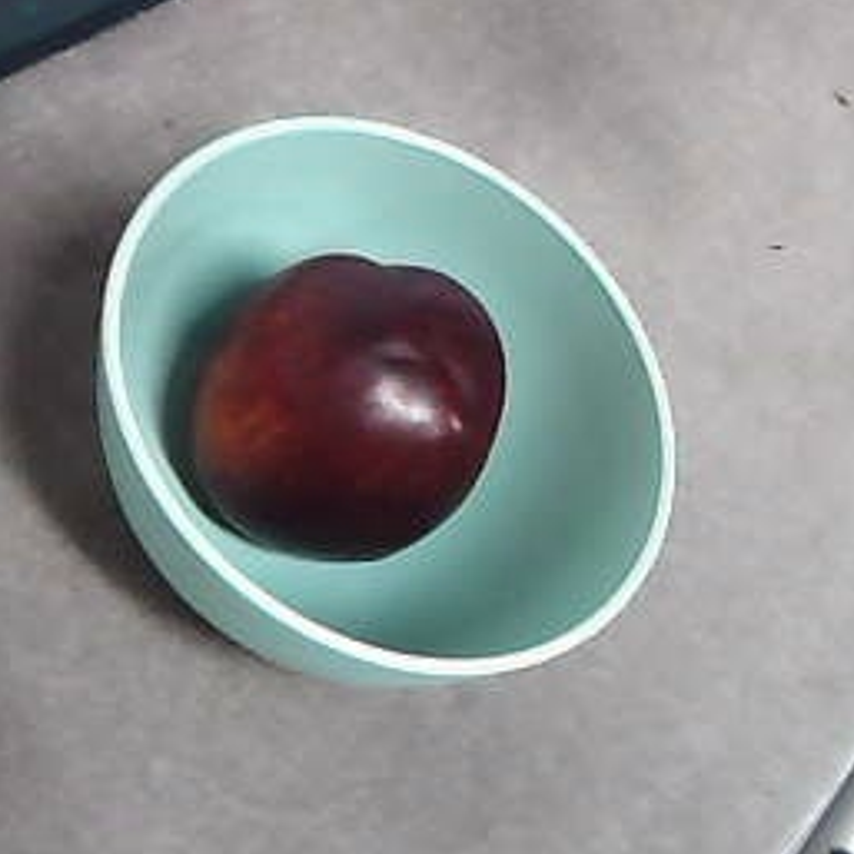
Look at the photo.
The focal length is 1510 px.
(1) For my lab report, what is the width of the red apple at (353, 387)?
1) 5.9 centimetres 2) 3.2 centimetres 3) 20.1 centimetres 4) 10.9 centimetres
Solution: 1
(2) At what distance from the camera does the red apple at (353, 387) appear?
1) 19.6 centimetres 2) 28.6 centimetres 3) 61.0 centimetres 4) 41.8 centimetres
Solution: 2
(3) How far from the camera would you say the bowl at (546, 553) is?
1) 154.5 centimetres 2) 32.2 centimetres 3) 70.6 centimetres 4) 338.2 centimetres
Solution: 2
